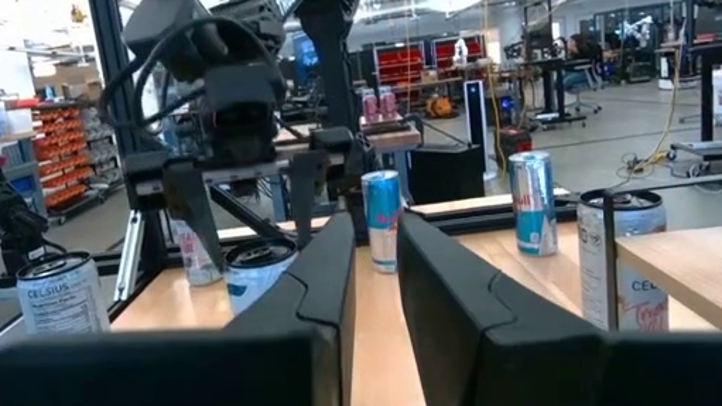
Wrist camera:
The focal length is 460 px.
Input: need width of the canned beverage at x=531, y=163
Options: 8.4 cm | 4.9 cm | 2.9 cm
Output: 4.9 cm
Input: Estimate the actual length of the canned beverage at x=531, y=163.
Options: 63.5 cm | 29.6 cm | 13.8 cm
Output: 13.8 cm
Input: What's the depth of the canned beverage at x=531, y=163 in this frame?
Options: 60.0 cm | 127.2 cm | 87.4 cm | 185.1 cm
Output: 60.0 cm
